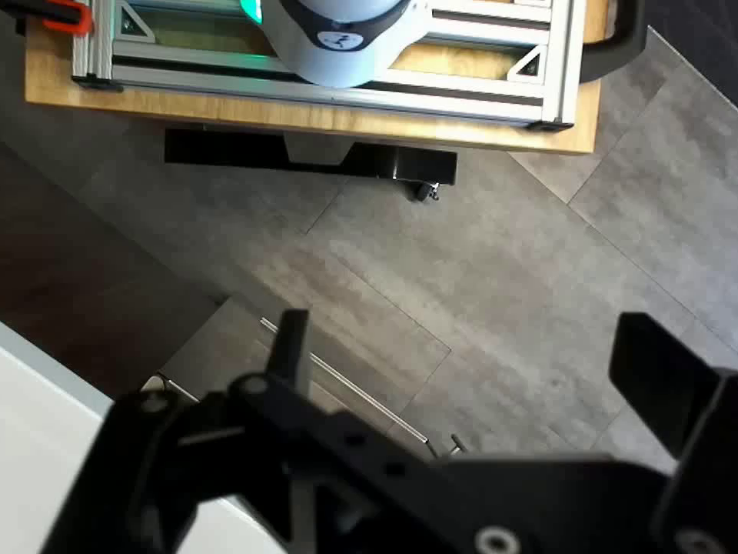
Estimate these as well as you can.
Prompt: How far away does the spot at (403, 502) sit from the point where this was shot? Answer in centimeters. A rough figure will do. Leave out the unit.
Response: 8

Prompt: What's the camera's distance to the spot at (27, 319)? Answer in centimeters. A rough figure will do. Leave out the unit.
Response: 57

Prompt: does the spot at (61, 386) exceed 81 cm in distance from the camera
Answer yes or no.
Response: No

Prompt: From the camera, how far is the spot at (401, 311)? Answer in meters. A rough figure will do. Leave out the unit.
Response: 1.40

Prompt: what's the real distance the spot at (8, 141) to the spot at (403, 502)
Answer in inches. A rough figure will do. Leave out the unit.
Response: 58

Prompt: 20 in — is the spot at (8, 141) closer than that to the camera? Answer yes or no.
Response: No

